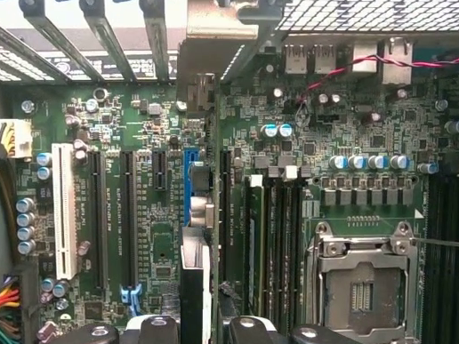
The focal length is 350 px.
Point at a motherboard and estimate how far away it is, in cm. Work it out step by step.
Pixel: (321, 174)
Edges: (17, 179), (426, 218)
Size in pixels = √((426 − 17)² + (218 − 179)²) = 411 px
True size ≈ 27.5 cm
Depth = focal length × true size ÷ size in pixels = 350 × 27.5 ÷ 411 = 23.4 cm
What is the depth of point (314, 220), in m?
0.23
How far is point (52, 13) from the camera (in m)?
0.12
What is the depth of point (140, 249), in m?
0.23
